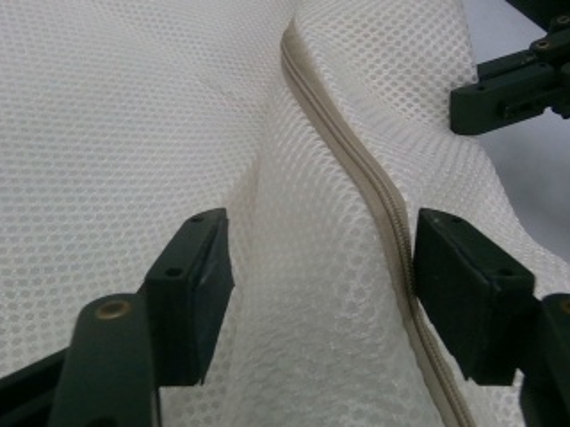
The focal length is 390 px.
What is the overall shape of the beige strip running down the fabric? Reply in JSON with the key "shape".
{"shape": "long, narrow and curved"}
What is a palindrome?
A palindrome is a word or phrase that reads the same forwards and backwards.
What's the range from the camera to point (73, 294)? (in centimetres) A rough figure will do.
12 centimeters
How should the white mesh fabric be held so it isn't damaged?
Grip it gently, without snagging it
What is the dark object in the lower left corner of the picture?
A gripper finger
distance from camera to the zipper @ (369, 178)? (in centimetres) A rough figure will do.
12 centimeters
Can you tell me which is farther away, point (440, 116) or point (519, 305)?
point (440, 116)
